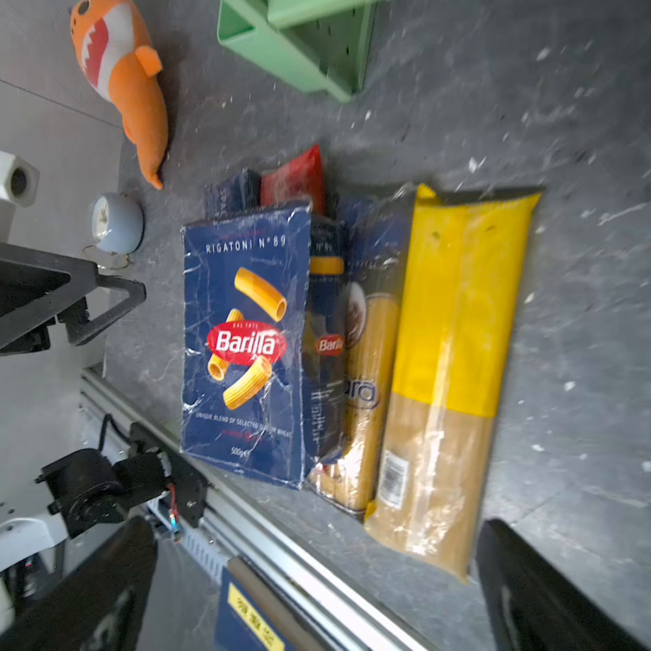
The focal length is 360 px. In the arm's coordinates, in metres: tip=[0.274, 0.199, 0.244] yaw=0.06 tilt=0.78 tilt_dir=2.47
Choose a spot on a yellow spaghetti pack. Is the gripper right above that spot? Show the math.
Yellow spaghetti pack: at (467, 245)
Going straight down, the gripper lands at: (486, 404)
Gap right in the image ~ -0.009 m
Gap up in the image ~ 0.108 m
Image right, in the arm's axes = (cos(yaw), sin(yaw)) = (cos(0.06), sin(0.06)) = (0.998, 0.060)
Image up, in the arm's axes = (-sin(yaw), cos(yaw)) = (-0.060, 0.998)
Move = gap right * image right + gap up * image up = -0.009 * (0.998, 0.060) + 0.108 * (-0.060, 0.998) = (-0.015, 0.107) m
New position = tip + move = (0.274, 0.199) + (-0.015, 0.107) = (0.259, 0.306) m
Length of the move = sqrt((-0.015)**2 + 0.107**2) = 0.108 m
Lined up (within 0.02 m)? 0.108 >= 0.02, so no
